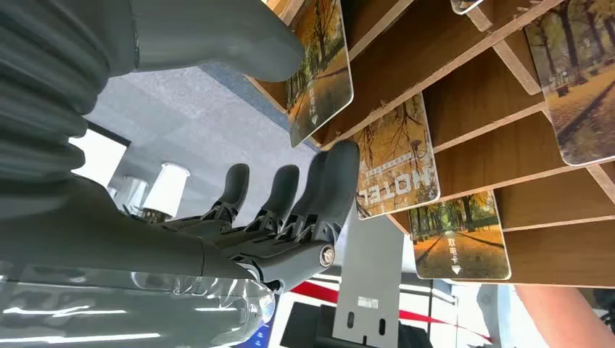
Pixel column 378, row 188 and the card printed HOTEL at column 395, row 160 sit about 23 mm from each other.
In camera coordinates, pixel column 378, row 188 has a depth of 210 mm.
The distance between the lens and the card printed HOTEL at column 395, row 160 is 199 mm.
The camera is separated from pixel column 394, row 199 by 199 mm.
